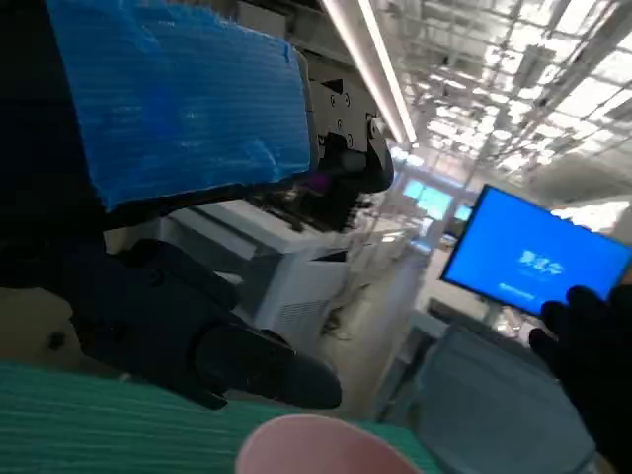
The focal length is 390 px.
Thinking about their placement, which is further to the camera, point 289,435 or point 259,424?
point 259,424

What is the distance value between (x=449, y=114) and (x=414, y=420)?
15.181 ft

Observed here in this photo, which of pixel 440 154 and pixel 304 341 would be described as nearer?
pixel 304 341

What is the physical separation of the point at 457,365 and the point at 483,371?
0.069 m

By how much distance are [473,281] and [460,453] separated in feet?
1.716

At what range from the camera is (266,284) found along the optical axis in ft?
4.817

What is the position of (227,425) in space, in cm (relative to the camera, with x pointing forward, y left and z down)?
(44.4, 10.0, 21.4)

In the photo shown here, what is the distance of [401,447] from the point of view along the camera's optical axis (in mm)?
554

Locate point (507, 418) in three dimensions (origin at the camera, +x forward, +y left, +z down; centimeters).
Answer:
(104.0, -52.1, 48.5)

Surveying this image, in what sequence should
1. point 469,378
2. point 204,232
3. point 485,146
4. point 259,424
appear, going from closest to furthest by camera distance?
1. point 259,424
2. point 469,378
3. point 204,232
4. point 485,146

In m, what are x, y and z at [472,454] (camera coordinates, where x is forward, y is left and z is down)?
(1.062, -0.436, 0.596)

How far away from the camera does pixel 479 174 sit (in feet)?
16.227

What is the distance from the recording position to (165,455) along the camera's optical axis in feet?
1.200

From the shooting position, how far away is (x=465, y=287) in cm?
130.4

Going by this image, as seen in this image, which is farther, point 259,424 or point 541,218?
point 541,218

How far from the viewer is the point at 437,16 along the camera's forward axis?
3966mm

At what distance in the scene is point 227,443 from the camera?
41.6 cm

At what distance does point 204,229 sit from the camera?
56.70 inches

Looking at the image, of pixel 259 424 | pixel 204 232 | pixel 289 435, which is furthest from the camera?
pixel 204 232

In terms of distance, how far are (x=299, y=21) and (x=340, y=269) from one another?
12.156ft

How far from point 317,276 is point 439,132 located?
3889 millimetres

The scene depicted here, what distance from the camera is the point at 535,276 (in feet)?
4.184

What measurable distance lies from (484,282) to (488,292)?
36 millimetres
